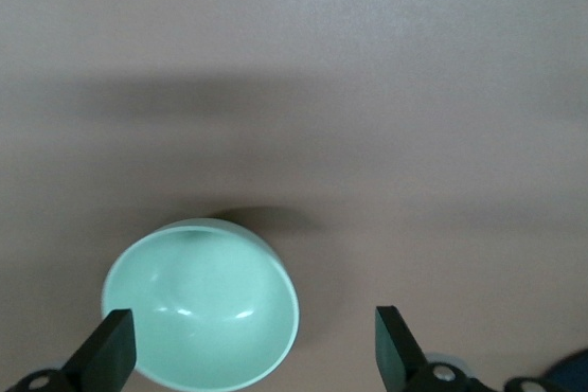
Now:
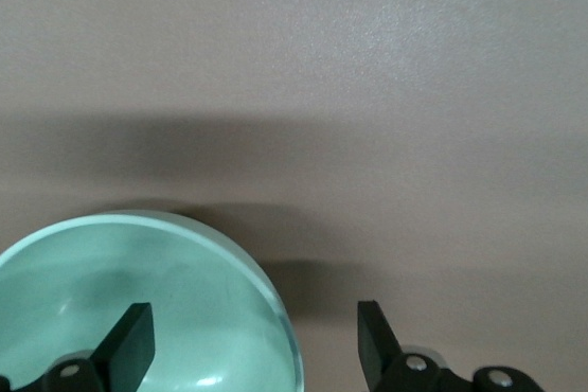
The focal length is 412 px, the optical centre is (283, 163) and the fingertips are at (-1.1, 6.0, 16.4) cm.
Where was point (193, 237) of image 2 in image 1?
[226, 234]
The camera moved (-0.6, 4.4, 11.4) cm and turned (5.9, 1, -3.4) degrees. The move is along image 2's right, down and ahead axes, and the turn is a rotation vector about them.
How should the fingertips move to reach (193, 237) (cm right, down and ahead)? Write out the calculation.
Same point in image 1: (226, 234)
Lens distortion: small, but there's too little parallax to triangulate reliably
Estimated depth ≈ 15.2 cm
Right of the camera = (x − centre x) × depth ÷ focal length = (193 − 283) × 15.2 ÷ 412 = -3.3 cm
Down from the camera = (y − centre y) × depth ÷ focal length = (237 − 163) × 15.2 ÷ 412 = 2.7 cm
From the fingertips = (right, down, depth) − fingertips = (-3.3, 2.7, 15.2) − (-1.1, 6.0, 16.4) = (-2.2, -3.3, -1.2) cm
If I closed now, would that point be between the fingertips? no
